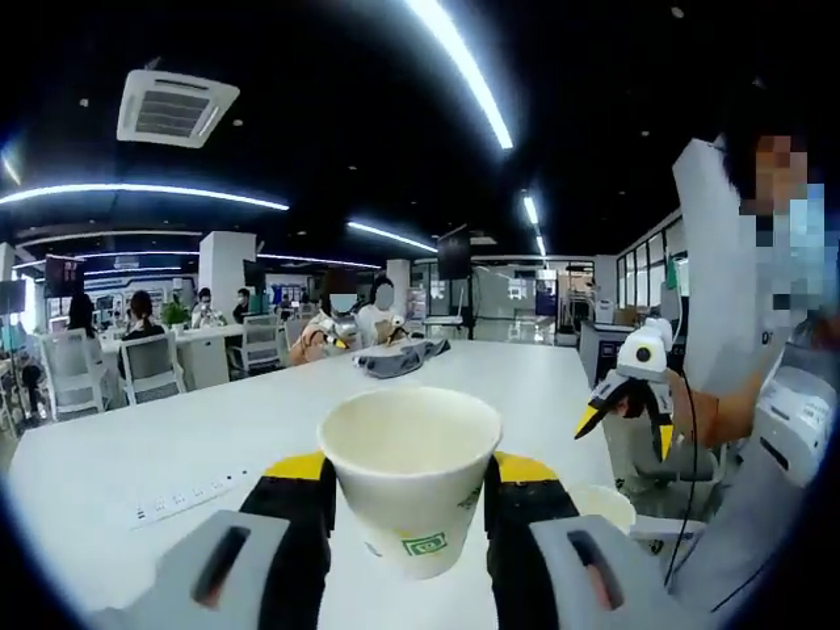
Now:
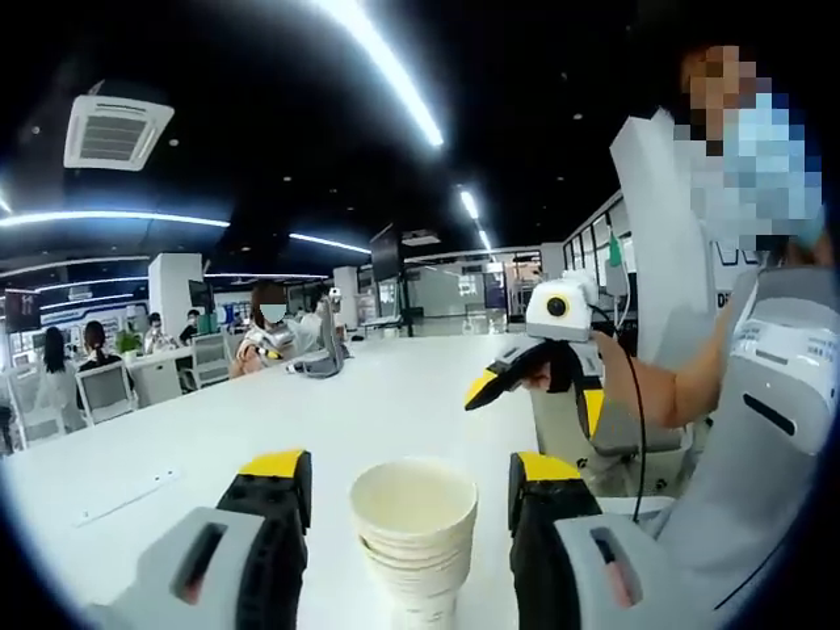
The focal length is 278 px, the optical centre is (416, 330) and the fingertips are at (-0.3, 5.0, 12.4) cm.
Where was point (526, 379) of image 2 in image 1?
[612, 410]
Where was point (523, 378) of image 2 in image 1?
[610, 409]
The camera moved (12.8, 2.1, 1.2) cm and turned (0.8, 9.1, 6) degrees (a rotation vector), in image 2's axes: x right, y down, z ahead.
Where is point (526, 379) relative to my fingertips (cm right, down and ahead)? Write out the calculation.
Same point in image 1: (612, 410)
Lens distortion: too large to triangulate
Estimated depth ≈ 32.6 cm
Right of the camera ≈ 13.9 cm
Down from the camera ≈ 6.2 cm
From the fingertips = (right, down, depth) − fingertips = (13.9, 6.2, 32.6) − (-0.3, 5.0, 12.4) = (14.2, 1.2, 20.2) cm
Between the fingers? no
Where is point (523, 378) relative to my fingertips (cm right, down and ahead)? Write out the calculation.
Same point in image 1: (610, 409)
Lens distortion: too large to triangulate
Estimated depth ≈ 31.4 cm
Right of the camera ≈ 12.8 cm
Down from the camera ≈ 5.8 cm
From the fingertips = (right, down, depth) − fingertips = (12.8, 5.8, 31.4) − (-0.3, 5.0, 12.4) = (13.1, 0.8, 19.0) cm
Between the fingers? no
